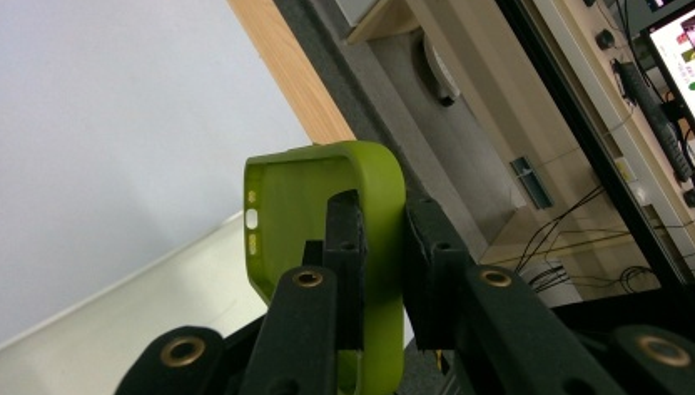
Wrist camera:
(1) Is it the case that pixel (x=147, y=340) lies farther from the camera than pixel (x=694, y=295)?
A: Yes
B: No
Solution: B
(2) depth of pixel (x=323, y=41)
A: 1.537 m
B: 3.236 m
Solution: A
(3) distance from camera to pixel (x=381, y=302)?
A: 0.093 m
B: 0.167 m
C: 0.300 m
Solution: A
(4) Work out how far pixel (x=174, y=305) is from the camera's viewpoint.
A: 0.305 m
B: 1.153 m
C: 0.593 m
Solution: A
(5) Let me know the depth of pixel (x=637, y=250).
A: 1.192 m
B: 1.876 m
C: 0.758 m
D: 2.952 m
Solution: A
